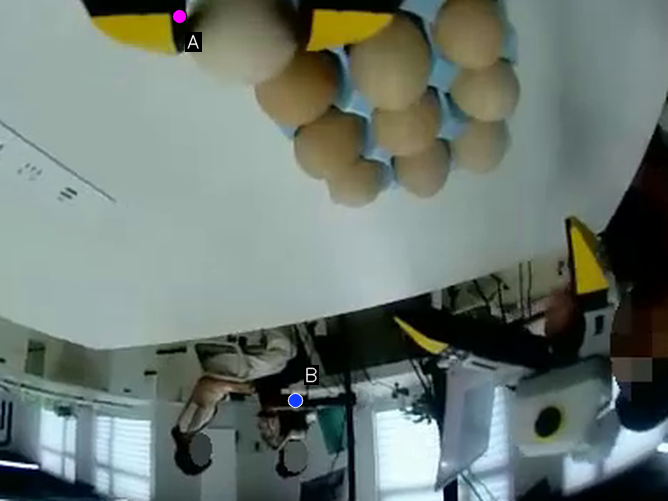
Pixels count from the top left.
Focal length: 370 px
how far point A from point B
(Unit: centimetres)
about 233.5 centimeters
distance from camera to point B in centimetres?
about 217.8 centimeters
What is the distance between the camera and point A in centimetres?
about 7.8 centimeters
